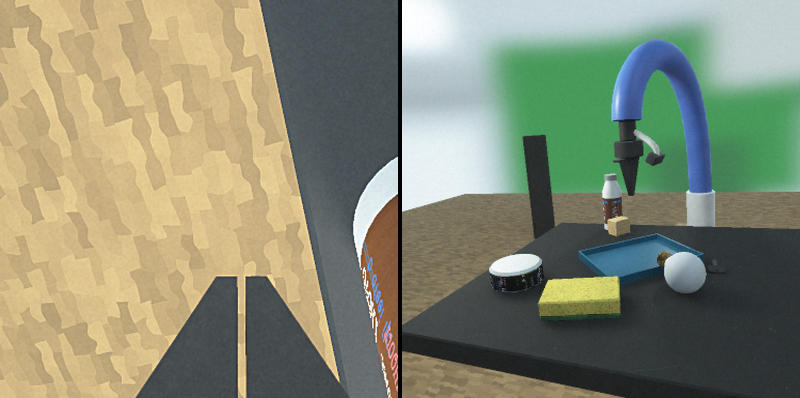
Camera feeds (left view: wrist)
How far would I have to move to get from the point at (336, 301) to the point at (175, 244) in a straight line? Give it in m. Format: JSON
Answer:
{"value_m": 0.911}
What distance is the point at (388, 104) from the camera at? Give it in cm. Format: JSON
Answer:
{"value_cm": 15.9}
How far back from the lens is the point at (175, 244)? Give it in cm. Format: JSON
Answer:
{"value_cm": 109.3}
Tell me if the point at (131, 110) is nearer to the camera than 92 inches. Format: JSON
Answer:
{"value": true}
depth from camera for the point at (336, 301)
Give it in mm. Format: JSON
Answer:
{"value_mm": 187}
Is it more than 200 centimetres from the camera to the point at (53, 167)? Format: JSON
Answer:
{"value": false}
